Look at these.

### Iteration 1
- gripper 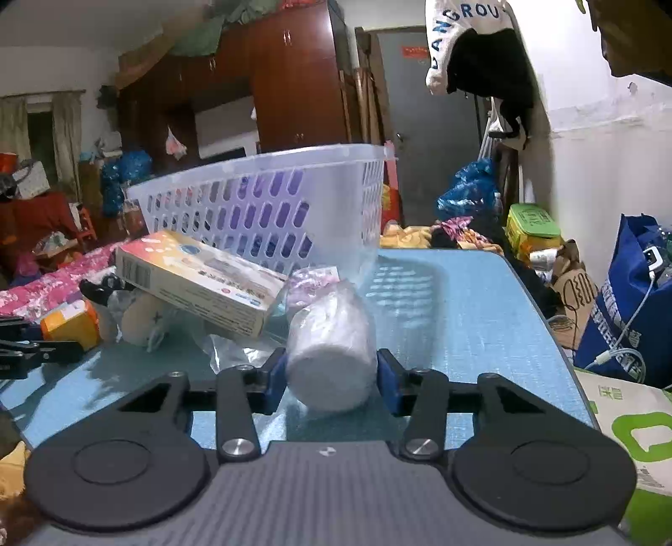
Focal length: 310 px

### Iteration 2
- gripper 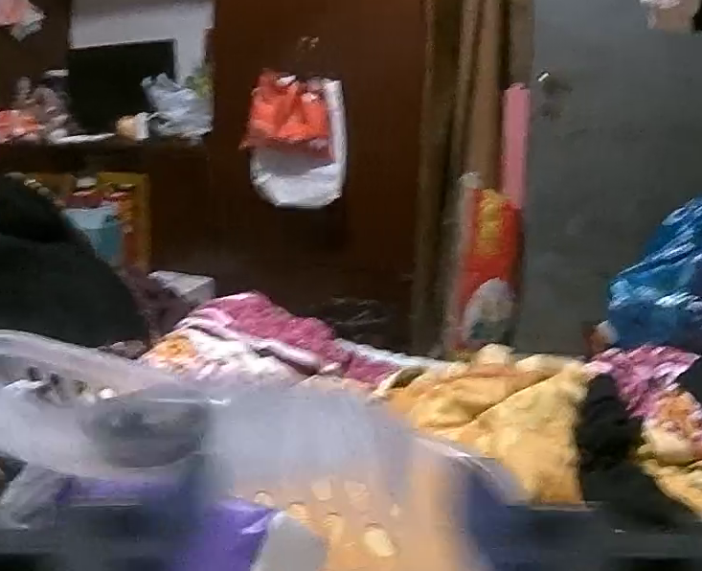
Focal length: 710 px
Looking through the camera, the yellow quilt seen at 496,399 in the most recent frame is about 1.08 m away.
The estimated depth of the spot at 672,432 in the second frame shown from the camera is 0.95 m.
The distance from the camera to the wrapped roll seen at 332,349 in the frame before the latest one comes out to 0.12 m.
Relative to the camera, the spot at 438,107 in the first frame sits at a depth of 2.21 m.
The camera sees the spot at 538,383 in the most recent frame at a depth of 1.07 m.
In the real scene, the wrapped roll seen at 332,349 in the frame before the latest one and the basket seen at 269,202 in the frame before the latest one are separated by 0.16 m, point to point.
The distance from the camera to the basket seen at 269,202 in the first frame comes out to 0.25 m.
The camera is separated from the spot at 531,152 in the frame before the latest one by 1.08 m.
